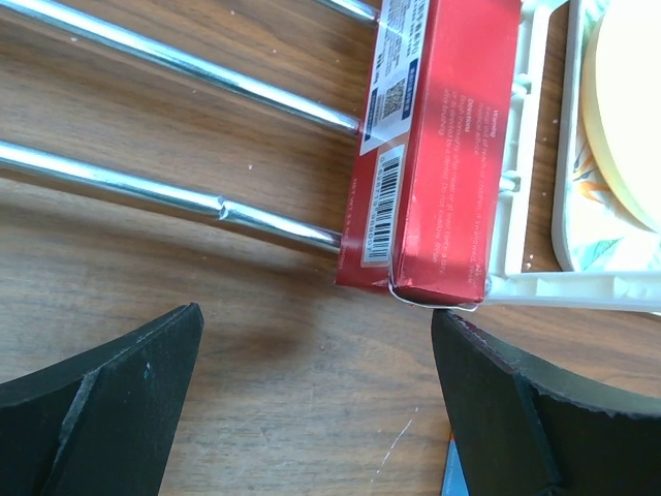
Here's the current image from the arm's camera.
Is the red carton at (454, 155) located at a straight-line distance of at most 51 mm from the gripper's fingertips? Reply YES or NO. NO
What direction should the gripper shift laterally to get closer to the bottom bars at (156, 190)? left
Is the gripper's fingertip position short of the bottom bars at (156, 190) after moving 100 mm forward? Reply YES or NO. NO
